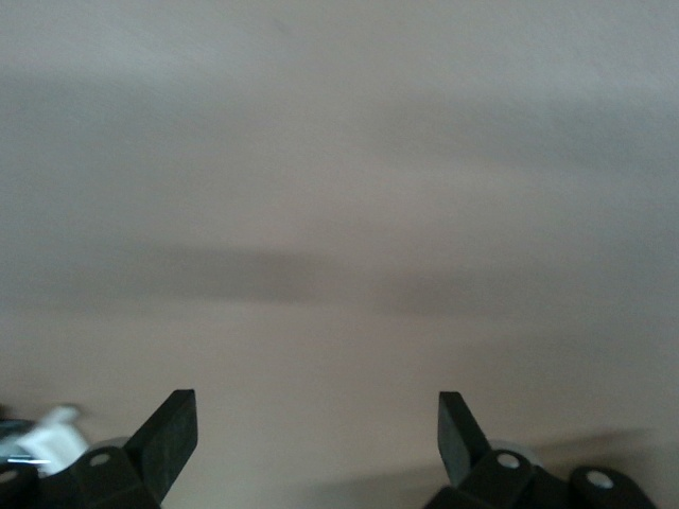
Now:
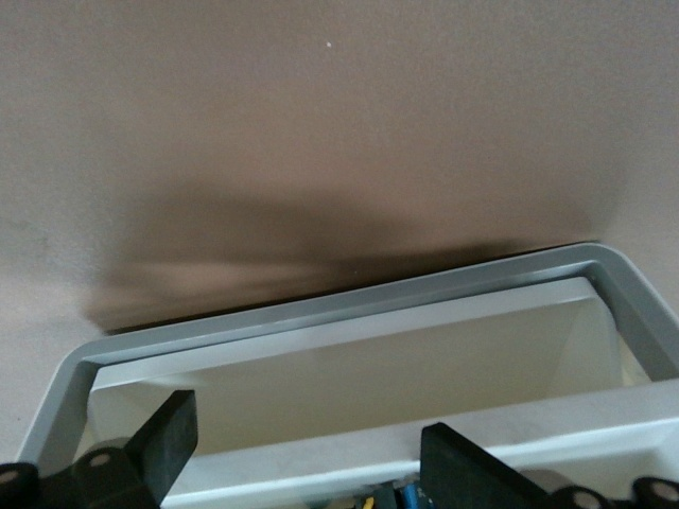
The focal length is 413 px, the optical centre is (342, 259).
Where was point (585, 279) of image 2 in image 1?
out of view
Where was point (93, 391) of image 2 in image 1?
out of view
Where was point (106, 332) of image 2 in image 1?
out of view
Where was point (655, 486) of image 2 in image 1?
on the gripper
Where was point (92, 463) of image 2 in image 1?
on the gripper
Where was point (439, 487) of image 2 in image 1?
on the gripper
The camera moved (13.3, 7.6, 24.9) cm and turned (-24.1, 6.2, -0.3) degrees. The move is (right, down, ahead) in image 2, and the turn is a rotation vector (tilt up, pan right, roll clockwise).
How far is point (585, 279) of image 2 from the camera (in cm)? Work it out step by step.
Match in image 1: out of view, so can't triangulate
Estimated depth ≈ 19.1 cm
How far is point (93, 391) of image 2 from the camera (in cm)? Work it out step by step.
Match in image 1: out of view, so can't triangulate
Estimated depth ≈ 20.7 cm
